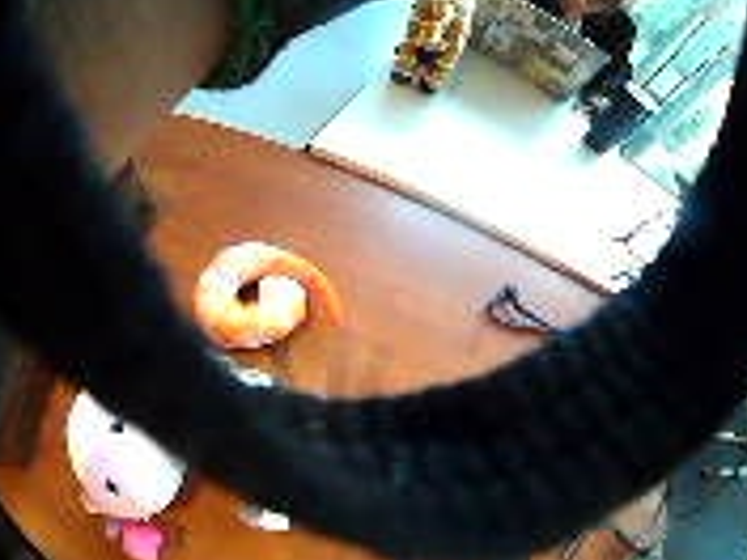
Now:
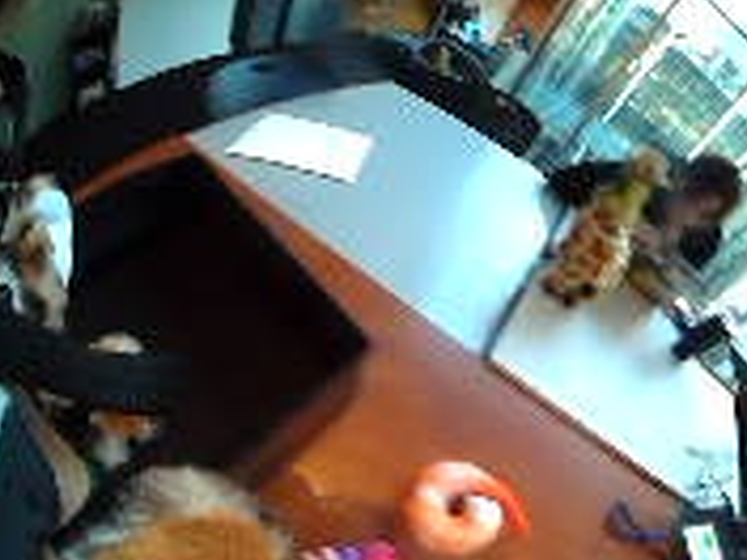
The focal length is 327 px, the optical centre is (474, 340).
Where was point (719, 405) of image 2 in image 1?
[651, 201]
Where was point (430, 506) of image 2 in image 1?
[217, 297]
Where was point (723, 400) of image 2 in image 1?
[658, 199]
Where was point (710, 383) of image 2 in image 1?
[640, 181]
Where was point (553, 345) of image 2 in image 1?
[400, 128]
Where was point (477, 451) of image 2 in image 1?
[288, 235]
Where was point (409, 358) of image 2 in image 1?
[220, 169]
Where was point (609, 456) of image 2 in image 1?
[487, 240]
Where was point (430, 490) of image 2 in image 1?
[221, 281]
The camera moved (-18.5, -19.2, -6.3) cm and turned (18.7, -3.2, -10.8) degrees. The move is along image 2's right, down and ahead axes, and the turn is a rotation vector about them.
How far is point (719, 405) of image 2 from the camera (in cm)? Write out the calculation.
In image 1: (651, 201)
Lens distortion: too large to triangulate
Depth by eye ≈ 79.2 cm
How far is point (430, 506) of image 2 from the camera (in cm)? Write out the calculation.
In image 1: (217, 297)
Lens distortion: too large to triangulate
Depth by eye ≈ 35.6 cm
